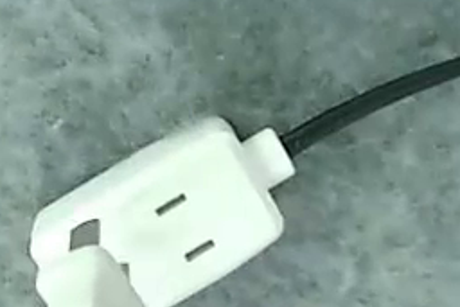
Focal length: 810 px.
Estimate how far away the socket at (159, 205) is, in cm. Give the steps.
Physical size ~ 3.3 cm
Edge pixels: (130, 157), (208, 284)
Size in pixels = sqrt((208 - 130)**2 + (284 - 157)**2) = 149 px
Distance from the camera = focal length * physical size / size in pixels = 810 * 3.3 / 149 = 17.9 cm
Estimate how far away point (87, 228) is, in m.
0.172
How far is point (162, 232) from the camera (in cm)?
17.3
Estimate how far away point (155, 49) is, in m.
0.175
